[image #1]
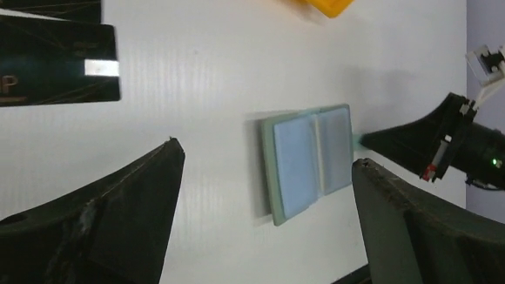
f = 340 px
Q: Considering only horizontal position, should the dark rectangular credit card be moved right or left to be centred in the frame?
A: Right
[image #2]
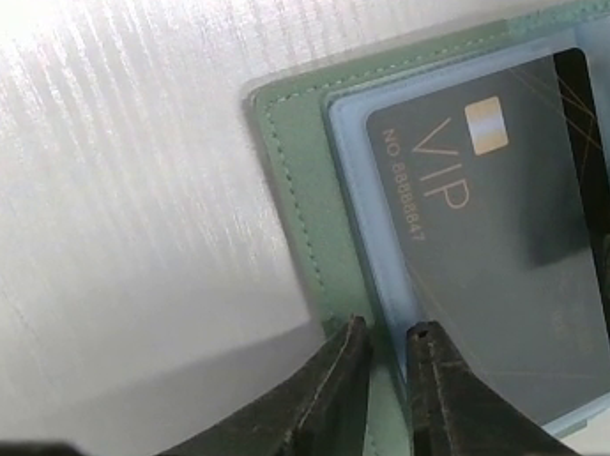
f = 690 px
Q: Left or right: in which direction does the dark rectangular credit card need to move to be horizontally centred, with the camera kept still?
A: Left
